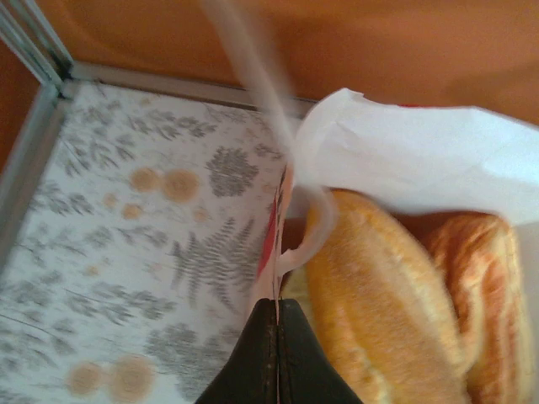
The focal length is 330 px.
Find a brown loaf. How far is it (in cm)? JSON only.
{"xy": [384, 313], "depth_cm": 14.3}
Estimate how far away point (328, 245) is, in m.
0.160
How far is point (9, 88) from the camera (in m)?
0.382
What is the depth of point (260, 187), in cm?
37.2
